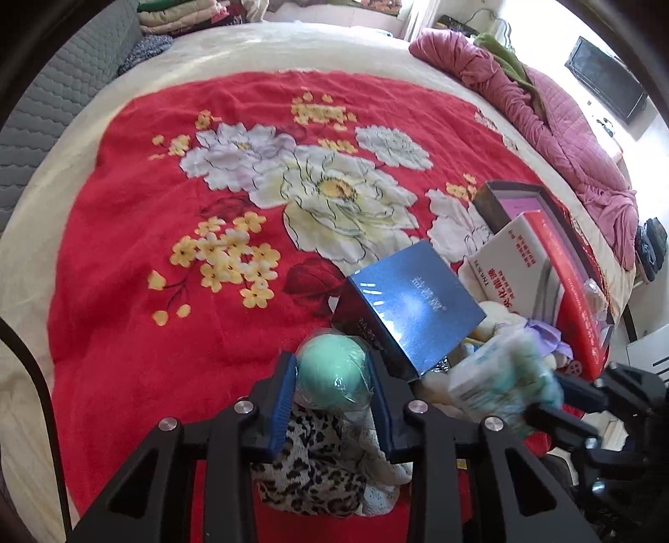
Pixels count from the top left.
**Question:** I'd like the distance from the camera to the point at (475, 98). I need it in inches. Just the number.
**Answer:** 23.8

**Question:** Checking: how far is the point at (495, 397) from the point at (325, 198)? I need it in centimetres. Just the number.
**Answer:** 22.0

